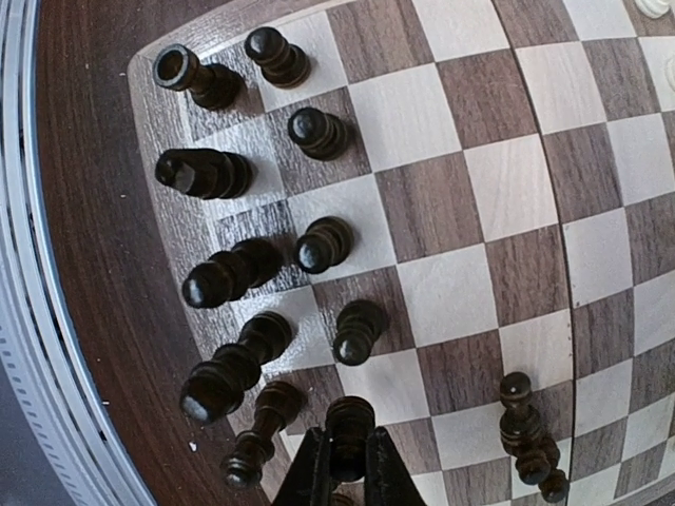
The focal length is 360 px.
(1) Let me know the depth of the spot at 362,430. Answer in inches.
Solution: approx. 3.7 inches
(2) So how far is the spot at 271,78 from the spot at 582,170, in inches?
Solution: approx. 4.2 inches
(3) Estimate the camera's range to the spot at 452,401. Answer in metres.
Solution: approx. 0.121 metres
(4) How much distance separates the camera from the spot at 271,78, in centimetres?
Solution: approx. 10.3 centimetres
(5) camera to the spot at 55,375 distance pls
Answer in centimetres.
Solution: approx. 18.9 centimetres
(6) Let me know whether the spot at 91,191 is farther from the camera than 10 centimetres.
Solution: yes
